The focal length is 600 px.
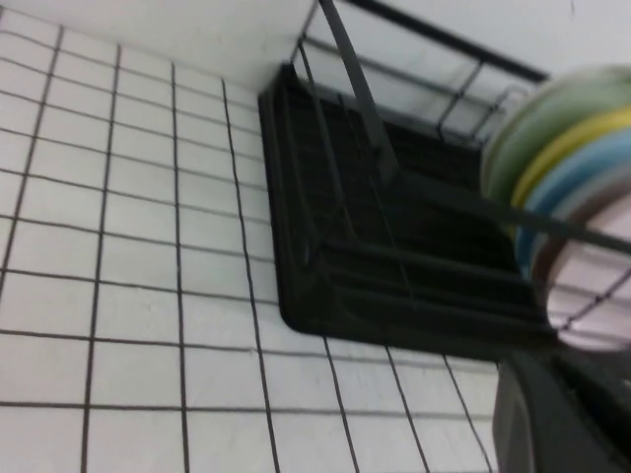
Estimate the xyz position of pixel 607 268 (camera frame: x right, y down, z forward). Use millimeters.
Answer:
(228, 21, 477)

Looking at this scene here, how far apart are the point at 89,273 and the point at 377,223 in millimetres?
263

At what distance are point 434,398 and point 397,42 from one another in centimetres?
37.0

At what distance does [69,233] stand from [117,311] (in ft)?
0.22

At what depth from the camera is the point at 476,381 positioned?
468mm

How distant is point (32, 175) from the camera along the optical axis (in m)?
0.41

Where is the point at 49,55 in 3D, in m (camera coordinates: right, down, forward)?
(-0.228, -0.159, 0.514)

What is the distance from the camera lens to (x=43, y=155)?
432mm

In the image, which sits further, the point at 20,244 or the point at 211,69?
the point at 211,69

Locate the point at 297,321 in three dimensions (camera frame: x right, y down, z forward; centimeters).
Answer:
(-1.4, 5.6, 41.9)

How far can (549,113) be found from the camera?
1.682 feet

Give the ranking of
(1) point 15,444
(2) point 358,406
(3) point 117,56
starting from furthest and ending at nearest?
1. (3) point 117,56
2. (2) point 358,406
3. (1) point 15,444

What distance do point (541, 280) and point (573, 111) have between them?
142 mm

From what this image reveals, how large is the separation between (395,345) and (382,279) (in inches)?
2.34

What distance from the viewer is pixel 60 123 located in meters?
0.46

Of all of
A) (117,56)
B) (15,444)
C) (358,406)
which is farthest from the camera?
(117,56)

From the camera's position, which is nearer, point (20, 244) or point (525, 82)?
point (20, 244)

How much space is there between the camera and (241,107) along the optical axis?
23.42 inches

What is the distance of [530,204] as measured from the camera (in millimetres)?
499

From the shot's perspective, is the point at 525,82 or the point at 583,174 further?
the point at 525,82

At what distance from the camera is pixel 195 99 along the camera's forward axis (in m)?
0.57

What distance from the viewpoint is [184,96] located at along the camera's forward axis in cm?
56.4

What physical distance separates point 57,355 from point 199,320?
0.291 ft
